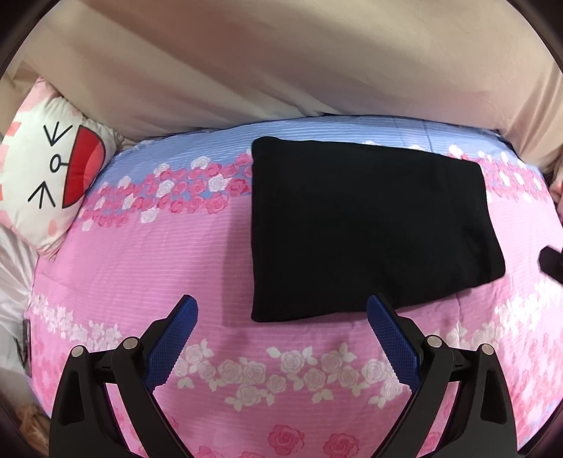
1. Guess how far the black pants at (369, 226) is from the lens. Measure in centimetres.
19.5
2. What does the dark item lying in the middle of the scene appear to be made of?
Black fabric
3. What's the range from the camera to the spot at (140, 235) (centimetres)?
28.2
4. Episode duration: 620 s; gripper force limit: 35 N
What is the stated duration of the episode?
620 s
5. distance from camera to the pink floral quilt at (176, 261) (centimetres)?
25.2
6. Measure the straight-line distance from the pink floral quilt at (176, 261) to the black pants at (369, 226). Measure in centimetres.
22.9
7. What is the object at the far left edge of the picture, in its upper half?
It is a white pillow decorated with a cartoon face.
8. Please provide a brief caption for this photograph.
Black garment laid on a pink floral bedspread
